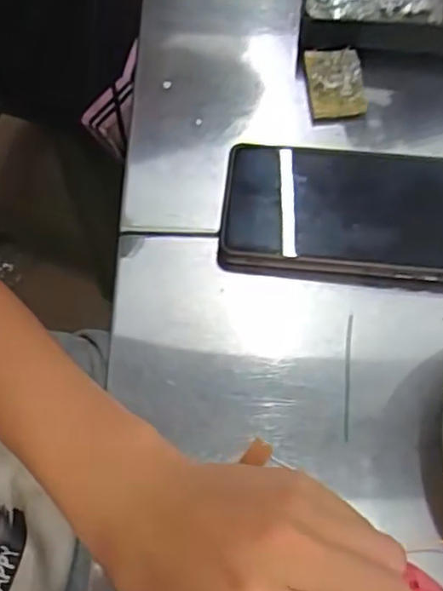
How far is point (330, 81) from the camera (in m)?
0.40
